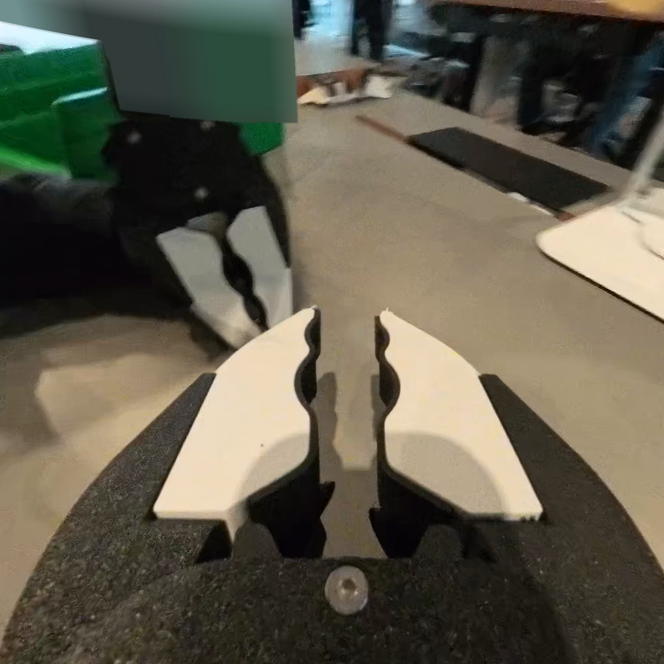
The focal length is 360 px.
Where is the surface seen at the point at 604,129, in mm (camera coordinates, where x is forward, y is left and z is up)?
(1890, -1464, 1078)

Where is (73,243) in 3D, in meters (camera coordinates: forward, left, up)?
(0.259, 0.178, 0.061)

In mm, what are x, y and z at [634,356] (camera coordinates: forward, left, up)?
(221, -195, -16)

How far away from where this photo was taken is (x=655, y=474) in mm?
167

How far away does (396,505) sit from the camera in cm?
7.1

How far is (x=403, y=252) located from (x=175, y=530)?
0.933 feet

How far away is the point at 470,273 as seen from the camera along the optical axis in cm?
28.8

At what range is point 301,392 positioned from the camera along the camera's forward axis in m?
0.09

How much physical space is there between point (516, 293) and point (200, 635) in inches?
11.06

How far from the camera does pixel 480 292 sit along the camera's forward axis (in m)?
0.27

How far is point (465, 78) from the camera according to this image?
6.997 feet

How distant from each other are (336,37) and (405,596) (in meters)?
6.32

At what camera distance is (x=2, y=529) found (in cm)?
16.3

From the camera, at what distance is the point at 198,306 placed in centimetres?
20.3

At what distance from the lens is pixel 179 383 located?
218 mm

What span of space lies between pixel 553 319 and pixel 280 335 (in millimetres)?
220

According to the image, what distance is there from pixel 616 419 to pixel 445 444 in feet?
0.59
